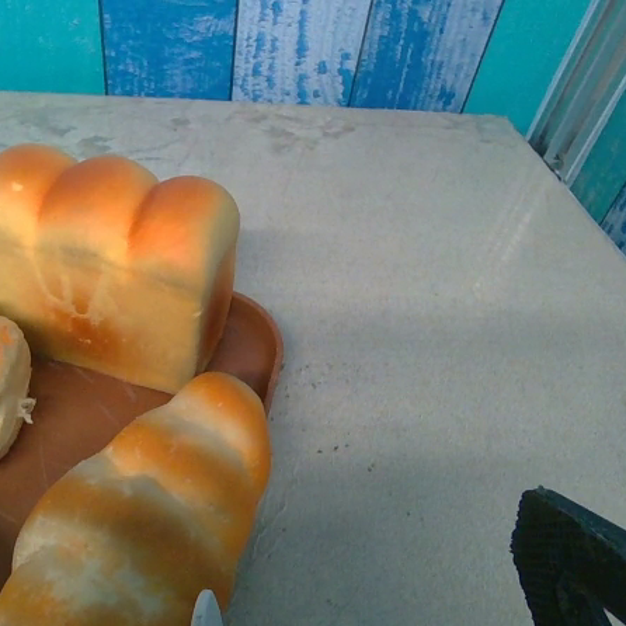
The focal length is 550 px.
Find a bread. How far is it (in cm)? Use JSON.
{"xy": [121, 256], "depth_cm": 17.8}
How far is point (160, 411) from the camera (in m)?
0.174
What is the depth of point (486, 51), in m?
0.413
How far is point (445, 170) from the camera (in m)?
0.371
